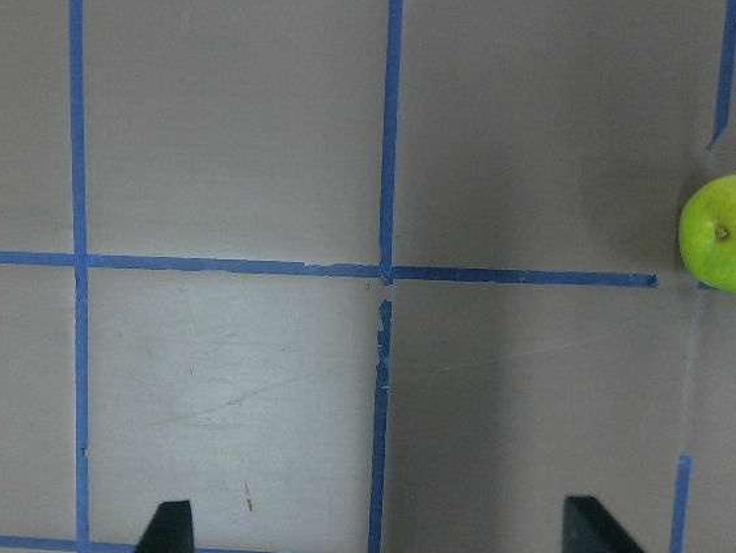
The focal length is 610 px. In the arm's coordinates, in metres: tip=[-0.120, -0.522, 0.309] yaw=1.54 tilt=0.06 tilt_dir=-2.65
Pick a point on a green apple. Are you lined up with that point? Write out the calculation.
Green apple: at (711, 215)
Going straight down, the gripper lands at: (357, 340)
Gap right in the picture ≈ 0.243 m
Gap up in the picture ≈ 0.090 m
Picture right, in the arm's axes = (cos(yaw), sin(yaw)) = (cos(1.54), sin(1.54)) = (0.031, 1.000)
Picture up, in the arm's axes = (-sin(yaw), cos(yaw)) = (-1.000, 0.031)
Move = gap right × picture right + gap up × picture up = 0.243 × (0.031, 1.000) + 0.090 × (-1.000, 0.031) = (-0.082, 0.246) m
Target = tip + move = (-0.120, -0.522) + (-0.082, 0.246) = (-0.202, -0.276) m
Distance to move = √((-0.082)² + 0.246²) = 0.259 m
Lined up (within 0.02 m)? 0.259 ≥ 0.02, so no
